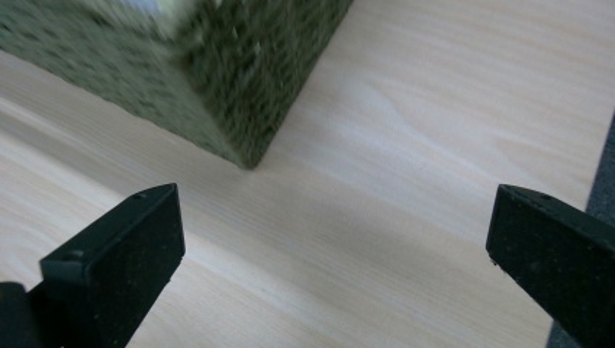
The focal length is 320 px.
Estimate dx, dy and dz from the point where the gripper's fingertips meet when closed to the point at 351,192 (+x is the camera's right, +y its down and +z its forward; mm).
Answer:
(18, 2, 76)

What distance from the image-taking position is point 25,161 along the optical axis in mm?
207

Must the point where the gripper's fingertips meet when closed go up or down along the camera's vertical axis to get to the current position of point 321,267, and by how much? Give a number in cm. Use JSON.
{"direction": "down", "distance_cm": 4.4}

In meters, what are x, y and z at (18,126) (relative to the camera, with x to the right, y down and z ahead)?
(-0.197, -0.033, 0.214)

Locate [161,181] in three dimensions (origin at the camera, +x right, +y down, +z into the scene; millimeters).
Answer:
(-91, 4, 197)

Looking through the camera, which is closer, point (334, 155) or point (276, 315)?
point (276, 315)

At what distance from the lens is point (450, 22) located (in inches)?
8.40

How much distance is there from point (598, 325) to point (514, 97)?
0.171 m

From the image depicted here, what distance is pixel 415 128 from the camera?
0.196 metres

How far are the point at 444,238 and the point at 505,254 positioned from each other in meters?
0.096

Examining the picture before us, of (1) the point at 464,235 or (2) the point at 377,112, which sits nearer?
(1) the point at 464,235

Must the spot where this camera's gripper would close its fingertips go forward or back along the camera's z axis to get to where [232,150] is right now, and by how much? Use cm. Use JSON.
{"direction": "forward", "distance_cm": 5.0}

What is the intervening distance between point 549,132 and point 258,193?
0.591ft

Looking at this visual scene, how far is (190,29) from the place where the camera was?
9.5cm

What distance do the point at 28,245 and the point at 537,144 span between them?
316mm

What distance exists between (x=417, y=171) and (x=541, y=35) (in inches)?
5.05

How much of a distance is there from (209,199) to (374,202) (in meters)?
0.100

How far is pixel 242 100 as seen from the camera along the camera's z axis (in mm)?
141

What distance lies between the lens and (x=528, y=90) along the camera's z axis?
0.197 meters

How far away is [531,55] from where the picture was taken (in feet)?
0.667

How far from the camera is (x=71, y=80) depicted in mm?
206

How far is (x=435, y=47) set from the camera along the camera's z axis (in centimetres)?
21.0

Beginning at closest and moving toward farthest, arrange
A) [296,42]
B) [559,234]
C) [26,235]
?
[559,234], [296,42], [26,235]

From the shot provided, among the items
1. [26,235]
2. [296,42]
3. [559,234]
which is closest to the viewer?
[559,234]

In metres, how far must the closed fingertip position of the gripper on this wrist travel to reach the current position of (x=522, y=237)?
0.057

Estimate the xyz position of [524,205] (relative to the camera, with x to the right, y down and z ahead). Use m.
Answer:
(0.055, 0.008, 0.079)
